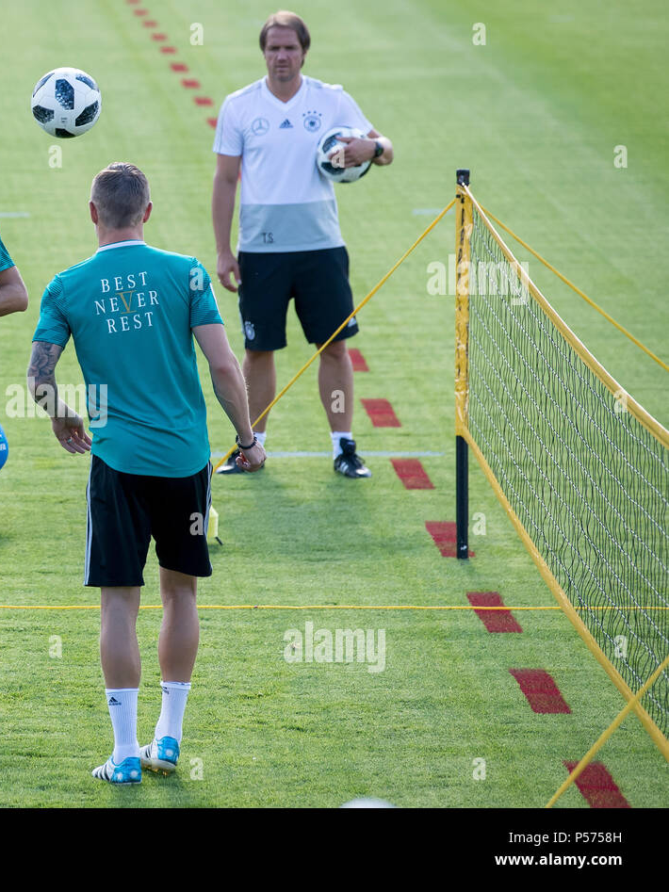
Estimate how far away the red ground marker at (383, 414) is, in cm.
1862.5
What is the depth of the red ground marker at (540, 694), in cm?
1171.1
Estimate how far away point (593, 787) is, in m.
10.22
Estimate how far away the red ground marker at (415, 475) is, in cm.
1673.4
